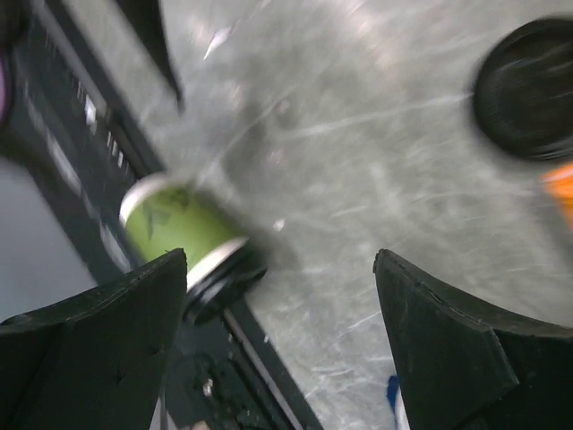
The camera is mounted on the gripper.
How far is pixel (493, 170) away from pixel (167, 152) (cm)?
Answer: 29.5 cm
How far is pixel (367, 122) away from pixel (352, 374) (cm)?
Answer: 23.4 cm
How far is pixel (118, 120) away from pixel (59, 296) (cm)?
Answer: 22.5 cm
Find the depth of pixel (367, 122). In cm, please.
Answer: 29.6 cm
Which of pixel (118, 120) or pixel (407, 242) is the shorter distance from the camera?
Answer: pixel (407, 242)
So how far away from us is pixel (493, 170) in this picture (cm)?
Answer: 27.6 cm
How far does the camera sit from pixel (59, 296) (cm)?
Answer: 41.5 cm
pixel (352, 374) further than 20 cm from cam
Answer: yes
